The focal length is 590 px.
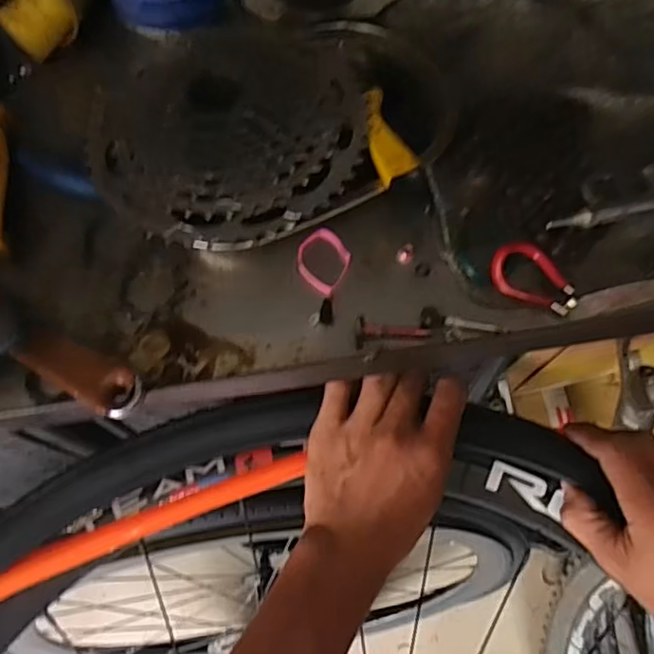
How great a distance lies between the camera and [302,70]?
384 mm

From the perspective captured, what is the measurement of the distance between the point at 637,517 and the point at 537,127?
0.255 metres

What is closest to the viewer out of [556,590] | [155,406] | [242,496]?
[242,496]

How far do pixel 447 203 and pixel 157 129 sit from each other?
0.601 feet

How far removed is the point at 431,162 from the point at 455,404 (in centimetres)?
15.6

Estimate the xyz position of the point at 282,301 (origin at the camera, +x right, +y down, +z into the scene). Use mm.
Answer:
(-27, -15, 364)

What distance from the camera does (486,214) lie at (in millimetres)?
373

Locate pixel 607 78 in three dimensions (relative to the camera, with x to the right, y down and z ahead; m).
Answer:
(0.196, -0.174, 0.416)

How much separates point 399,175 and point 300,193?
0.059 meters

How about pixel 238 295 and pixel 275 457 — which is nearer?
pixel 238 295

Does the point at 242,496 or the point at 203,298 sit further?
the point at 242,496

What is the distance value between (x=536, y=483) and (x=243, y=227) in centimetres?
27.2

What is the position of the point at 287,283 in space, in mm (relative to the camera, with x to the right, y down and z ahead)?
(-24, -27, 368)

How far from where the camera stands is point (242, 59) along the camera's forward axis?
373 millimetres

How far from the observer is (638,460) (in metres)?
0.368

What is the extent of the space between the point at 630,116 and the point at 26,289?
40.7cm

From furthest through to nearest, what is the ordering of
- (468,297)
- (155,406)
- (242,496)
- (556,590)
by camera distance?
(556,590)
(155,406)
(242,496)
(468,297)

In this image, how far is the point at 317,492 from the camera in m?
0.372

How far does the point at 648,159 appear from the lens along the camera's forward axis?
37.9 centimetres

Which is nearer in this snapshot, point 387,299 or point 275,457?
point 387,299

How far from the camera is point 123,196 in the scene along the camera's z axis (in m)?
0.360

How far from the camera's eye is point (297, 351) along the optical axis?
349mm

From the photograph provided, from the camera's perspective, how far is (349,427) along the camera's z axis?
1.215ft
